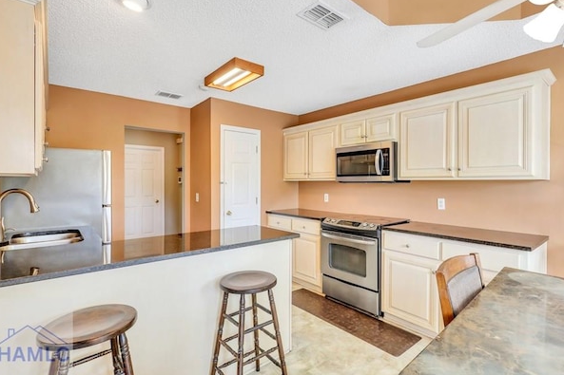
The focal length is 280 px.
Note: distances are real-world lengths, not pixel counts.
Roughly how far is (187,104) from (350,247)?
284 cm

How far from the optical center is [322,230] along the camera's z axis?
324cm

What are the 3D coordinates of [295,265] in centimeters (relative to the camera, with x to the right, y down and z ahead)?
(18, 102, 374)

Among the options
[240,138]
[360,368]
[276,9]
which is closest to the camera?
[276,9]

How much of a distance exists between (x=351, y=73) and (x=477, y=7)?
1.14 m

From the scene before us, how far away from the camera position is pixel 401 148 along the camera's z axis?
289 centimetres

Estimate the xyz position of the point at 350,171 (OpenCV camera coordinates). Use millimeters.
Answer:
(812, -193, 3327)

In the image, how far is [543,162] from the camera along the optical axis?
2.11 meters

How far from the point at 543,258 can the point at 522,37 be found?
169 centimetres

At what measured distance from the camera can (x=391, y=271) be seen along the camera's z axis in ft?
8.65

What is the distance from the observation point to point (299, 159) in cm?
408

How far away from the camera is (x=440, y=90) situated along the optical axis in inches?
111

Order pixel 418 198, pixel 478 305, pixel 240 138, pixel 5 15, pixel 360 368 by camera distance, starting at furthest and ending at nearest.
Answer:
pixel 240 138, pixel 418 198, pixel 360 368, pixel 5 15, pixel 478 305

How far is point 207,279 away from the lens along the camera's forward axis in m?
1.82

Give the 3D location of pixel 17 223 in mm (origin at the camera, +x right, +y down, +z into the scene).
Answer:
(-2292, 311, 2559)

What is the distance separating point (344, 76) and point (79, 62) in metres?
2.43

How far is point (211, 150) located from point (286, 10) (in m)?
2.16

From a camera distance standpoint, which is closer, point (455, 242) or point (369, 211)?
point (455, 242)

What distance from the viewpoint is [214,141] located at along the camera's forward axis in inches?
143

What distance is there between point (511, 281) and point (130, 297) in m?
1.91

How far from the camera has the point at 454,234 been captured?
233 cm

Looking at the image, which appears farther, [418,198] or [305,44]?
[418,198]

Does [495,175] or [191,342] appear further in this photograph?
[495,175]
